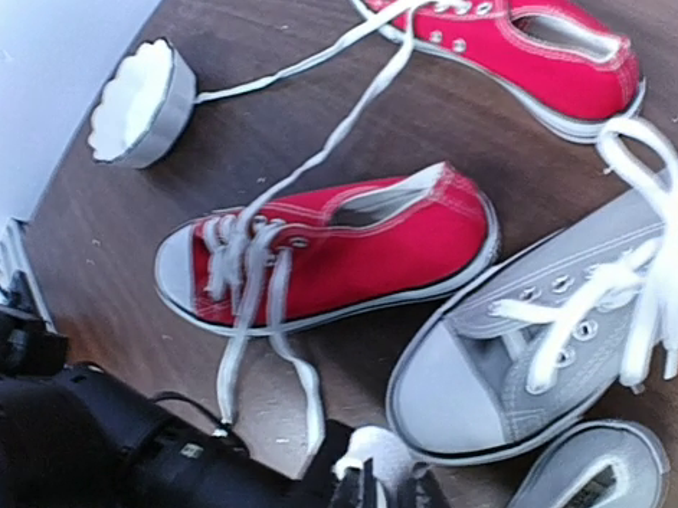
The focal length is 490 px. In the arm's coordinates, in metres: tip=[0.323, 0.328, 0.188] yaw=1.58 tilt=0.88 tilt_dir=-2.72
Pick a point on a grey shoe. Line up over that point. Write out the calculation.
Grey shoe: at (513, 360)
Spot straight below the gripper: (389, 482)
Gap right in the image ≈ 0.001 m
Gap up in the image ≈ 0.035 m
Image right, in the arm's axes = (cos(yaw), sin(yaw)) = (cos(1.58), sin(1.58)) = (-0.009, 1.000)
Image up, in the arm's axes = (-sin(yaw), cos(yaw)) = (-1.000, -0.009)
Move = gap right × image right + gap up × image up = 0.001 × (-0.009, 1.000) + 0.035 × (-1.000, -0.009) = (-0.035, 0.001) m
Target = tip + move = (0.323, 0.328) + (-0.035, 0.001) = (0.288, 0.329) m
Length of the move = √((-0.035)² + 0.001²) = 0.035 m
Lined up before moving (within 0.02 m)? 0.035 ≥ 0.02, so no
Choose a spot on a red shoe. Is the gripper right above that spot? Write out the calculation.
Red shoe: at (510, 29)
Spot straight below the gripper: (389, 482)
Gap right in the image ≈ 0.025 m
Gap up in the image ≈ 0.204 m
Image right, in the arm's axes = (cos(yaw), sin(yaw)) = (cos(1.58), sin(1.58)) = (-0.009, 1.000)
Image up, in the arm's axes = (-sin(yaw), cos(yaw)) = (-1.000, -0.009)
Move = gap right × image right + gap up × image up = 0.025 × (-0.009, 1.000) + 0.204 × (-1.000, -0.009) = (-0.204, 0.023) m
Target = tip + move = (0.323, 0.328) + (-0.204, 0.023) = (0.119, 0.351) m
Length of the move = √((-0.204)² + 0.023²) = 0.205 m
Lined up (within 0.02 m)? 0.205 ≥ 0.02, so no
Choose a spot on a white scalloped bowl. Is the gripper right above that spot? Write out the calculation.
White scalloped bowl: at (138, 120)
Spot straight below the gripper: (389, 482)
Gap right in the image ≈ -0.332 m
Gap up in the image ≈ 0.272 m
Image right, in the arm's axes = (cos(yaw), sin(yaw)) = (cos(1.58), sin(1.58)) = (-0.009, 1.000)
Image up, in the arm's axes = (-sin(yaw), cos(yaw)) = (-1.000, -0.009)
Move = gap right × image right + gap up × image up = -0.332 × (-0.009, 1.000) + 0.272 × (-1.000, -0.009) = (-0.269, -0.334) m
Target = tip + move = (0.323, 0.328) + (-0.269, -0.334) = (0.054, -0.006) m
Length of the move = √((-0.269)² + (-0.334)²) = 0.429 m
Lined up (within 0.02 m)? 0.429 ≥ 0.02, so no
